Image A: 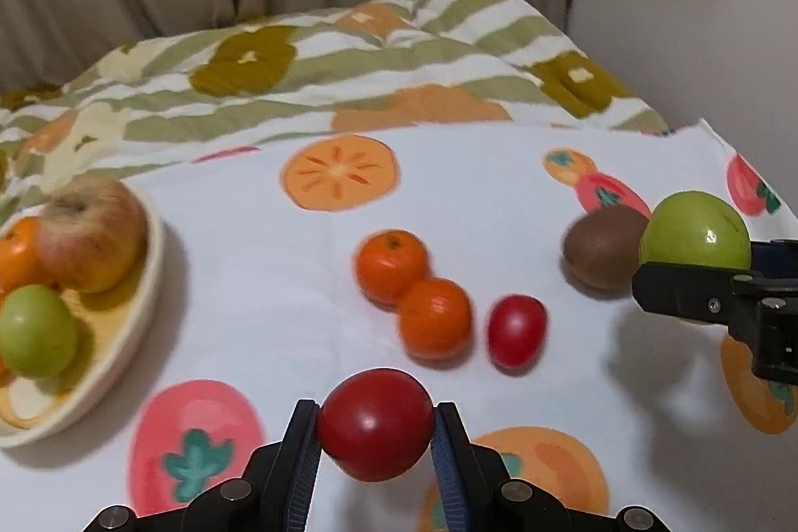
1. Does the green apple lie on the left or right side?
left
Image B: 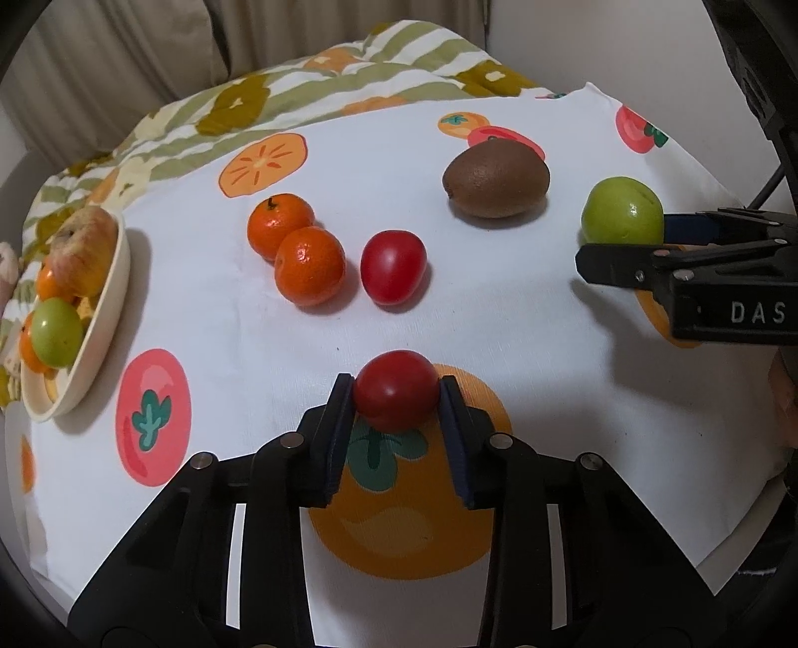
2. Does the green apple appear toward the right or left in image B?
right
